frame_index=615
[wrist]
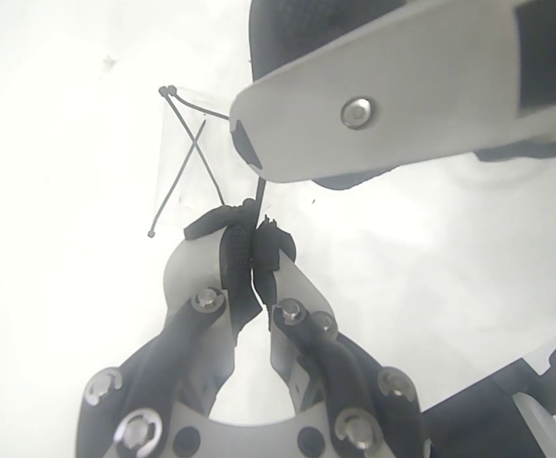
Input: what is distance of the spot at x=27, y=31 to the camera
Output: ~0.208m
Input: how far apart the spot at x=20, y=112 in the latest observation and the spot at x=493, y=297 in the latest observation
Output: ~0.421m
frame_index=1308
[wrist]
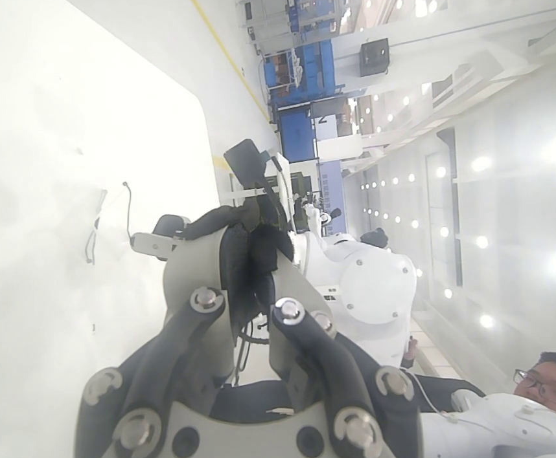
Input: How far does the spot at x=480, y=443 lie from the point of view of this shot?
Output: ~0.478m
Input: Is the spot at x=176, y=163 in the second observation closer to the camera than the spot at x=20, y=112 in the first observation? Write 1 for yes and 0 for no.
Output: 0
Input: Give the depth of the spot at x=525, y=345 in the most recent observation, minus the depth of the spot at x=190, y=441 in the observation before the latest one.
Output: 4.332m
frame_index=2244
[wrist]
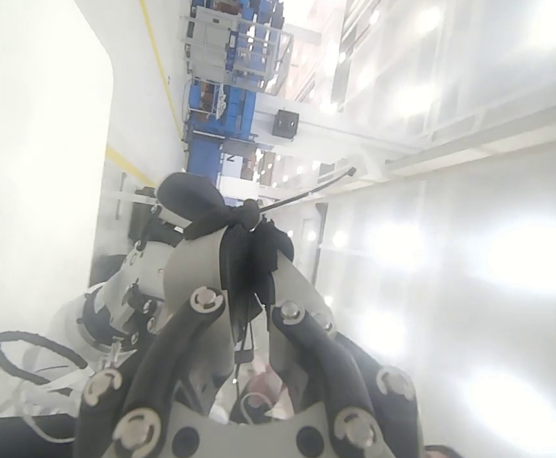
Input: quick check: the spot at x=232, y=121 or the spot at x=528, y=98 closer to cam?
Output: the spot at x=528, y=98
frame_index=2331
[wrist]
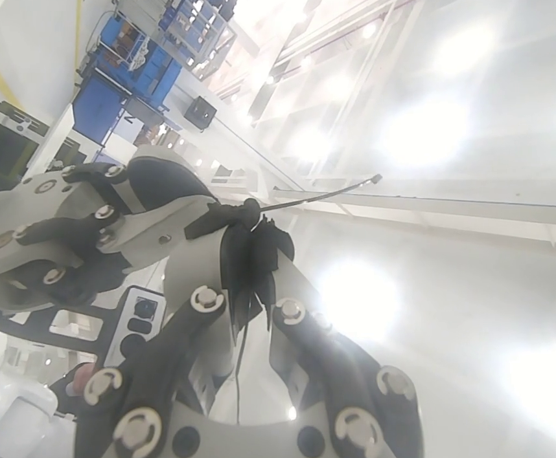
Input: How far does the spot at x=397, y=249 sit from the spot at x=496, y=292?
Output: ~1.209m
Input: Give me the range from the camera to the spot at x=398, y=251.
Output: ~4.227m
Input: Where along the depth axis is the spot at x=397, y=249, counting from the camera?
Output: ~4.256m
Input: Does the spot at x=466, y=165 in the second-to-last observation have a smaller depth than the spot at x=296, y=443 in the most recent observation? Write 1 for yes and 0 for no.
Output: 0
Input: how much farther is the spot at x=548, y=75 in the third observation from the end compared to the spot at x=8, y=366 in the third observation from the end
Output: ~3.918m
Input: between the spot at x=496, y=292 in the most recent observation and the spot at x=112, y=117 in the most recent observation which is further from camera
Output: the spot at x=112, y=117 in the most recent observation
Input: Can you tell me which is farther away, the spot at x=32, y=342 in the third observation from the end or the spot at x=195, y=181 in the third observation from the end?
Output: the spot at x=195, y=181 in the third observation from the end
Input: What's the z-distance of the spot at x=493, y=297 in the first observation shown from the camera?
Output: ~0.252m
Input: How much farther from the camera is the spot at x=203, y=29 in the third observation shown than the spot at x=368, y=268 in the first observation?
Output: 4.233m
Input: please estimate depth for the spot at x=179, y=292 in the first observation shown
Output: ~0.089m
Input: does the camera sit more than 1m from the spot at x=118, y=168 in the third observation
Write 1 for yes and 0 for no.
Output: 1
